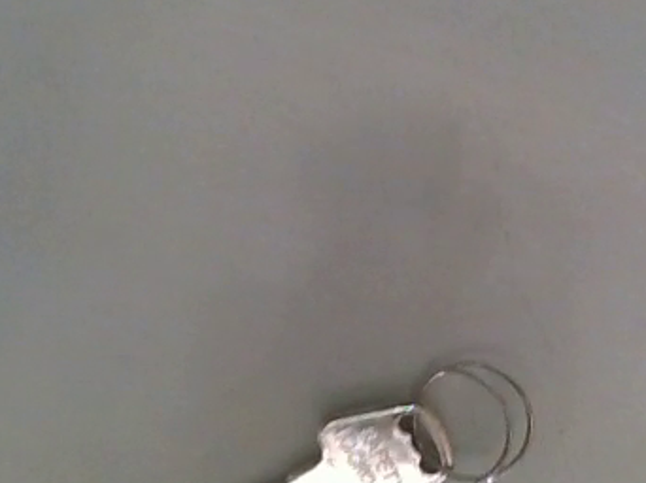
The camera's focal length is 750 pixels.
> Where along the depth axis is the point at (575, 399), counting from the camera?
134 mm
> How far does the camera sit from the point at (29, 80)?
136 mm
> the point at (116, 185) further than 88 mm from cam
yes
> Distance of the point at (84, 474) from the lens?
142 mm
